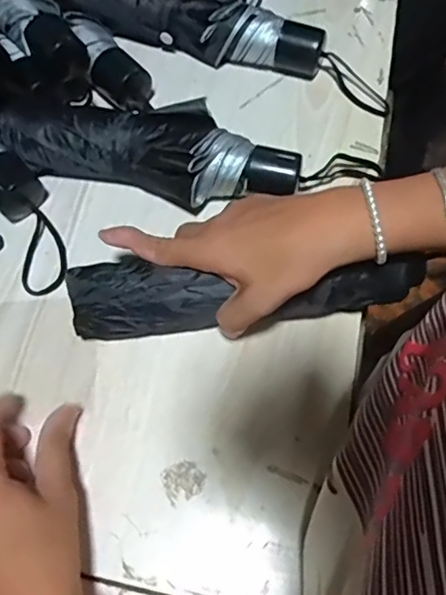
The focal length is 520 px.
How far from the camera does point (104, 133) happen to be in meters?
0.407

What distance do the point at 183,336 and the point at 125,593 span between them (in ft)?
0.539

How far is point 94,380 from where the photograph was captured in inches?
15.04

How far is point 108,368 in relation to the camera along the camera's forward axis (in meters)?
0.384

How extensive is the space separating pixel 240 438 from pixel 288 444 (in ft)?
0.107

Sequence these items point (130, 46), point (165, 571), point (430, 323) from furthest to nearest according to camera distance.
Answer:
1. point (130, 46)
2. point (165, 571)
3. point (430, 323)

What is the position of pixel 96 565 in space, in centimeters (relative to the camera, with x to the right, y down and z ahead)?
(-7.8, 16.5, 33.1)

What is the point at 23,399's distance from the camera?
0.373 metres

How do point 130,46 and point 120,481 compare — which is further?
point 130,46

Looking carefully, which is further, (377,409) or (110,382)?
(110,382)

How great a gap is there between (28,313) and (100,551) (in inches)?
6.90

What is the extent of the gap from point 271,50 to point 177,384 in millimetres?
305

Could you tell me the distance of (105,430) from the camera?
368 mm

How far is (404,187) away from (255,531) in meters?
0.233

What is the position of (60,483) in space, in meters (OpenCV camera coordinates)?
(-0.096, 0.110, 0.316)

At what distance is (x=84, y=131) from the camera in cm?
40.6

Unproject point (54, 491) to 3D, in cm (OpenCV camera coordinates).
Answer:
(-9.7, 11.2, 30.9)

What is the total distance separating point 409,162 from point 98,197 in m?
0.907

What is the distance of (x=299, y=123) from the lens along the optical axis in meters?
0.459

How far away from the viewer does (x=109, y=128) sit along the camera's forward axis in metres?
0.408

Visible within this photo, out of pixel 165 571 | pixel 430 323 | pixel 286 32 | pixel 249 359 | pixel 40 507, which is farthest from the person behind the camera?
pixel 286 32

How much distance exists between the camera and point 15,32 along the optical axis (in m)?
0.432

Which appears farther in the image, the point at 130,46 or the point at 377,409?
the point at 130,46
